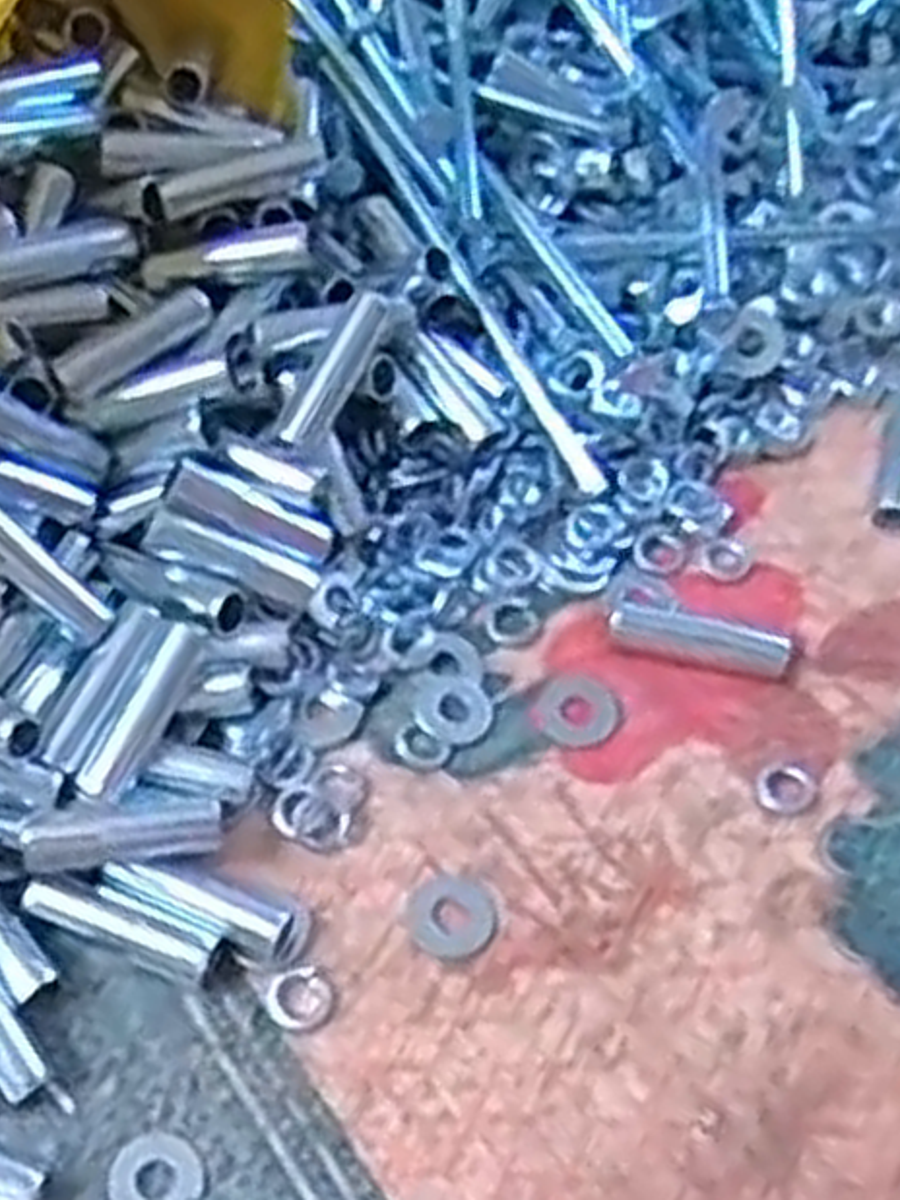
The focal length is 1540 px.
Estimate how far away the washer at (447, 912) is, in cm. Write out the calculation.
Opposite edges: (405, 918), (499, 918)
Physical size ~ 2.1 cm
Apparent size = 499 - 405 = 94 px
Depth = focal length * physical size / apparent size = 1540 * 2.1 / 94 = 34.4 cm
